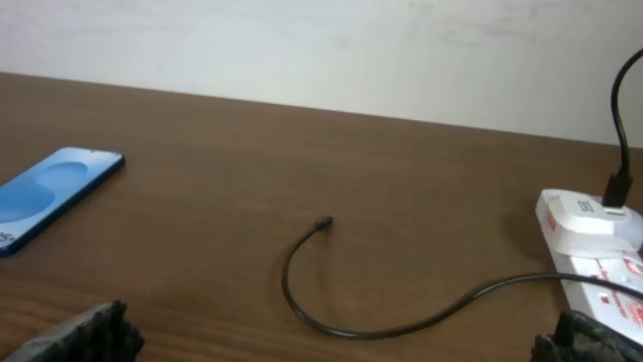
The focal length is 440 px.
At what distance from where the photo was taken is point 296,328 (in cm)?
30.3

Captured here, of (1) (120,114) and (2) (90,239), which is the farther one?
(1) (120,114)

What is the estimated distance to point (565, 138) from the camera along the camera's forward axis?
0.588 metres

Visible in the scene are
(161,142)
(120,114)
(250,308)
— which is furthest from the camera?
(120,114)

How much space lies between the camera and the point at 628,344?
7.1cm

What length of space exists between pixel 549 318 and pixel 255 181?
0.956 ft

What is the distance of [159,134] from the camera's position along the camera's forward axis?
0.540 metres

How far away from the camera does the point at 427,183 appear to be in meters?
0.472

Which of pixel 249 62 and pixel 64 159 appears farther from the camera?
pixel 249 62

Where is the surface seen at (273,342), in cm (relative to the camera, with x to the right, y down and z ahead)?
(-3.1, 10.5, 29.3)

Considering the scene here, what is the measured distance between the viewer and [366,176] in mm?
478

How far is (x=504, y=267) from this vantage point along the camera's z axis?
36.3cm

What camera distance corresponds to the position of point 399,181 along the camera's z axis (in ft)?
1.549

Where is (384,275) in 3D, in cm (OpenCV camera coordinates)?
(5.0, 7.4, 35.0)

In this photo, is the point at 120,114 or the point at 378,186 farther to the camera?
the point at 120,114

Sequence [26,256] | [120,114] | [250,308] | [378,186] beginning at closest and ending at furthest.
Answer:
[250,308]
[26,256]
[378,186]
[120,114]

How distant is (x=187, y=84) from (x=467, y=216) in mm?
441

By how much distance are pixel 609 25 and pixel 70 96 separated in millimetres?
709

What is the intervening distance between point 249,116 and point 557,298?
421 mm

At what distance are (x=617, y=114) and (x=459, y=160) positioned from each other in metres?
0.205

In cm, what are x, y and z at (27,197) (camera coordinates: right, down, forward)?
(-26.0, 1.4, 40.5)

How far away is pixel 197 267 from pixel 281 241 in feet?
0.235

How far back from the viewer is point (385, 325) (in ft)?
1.010
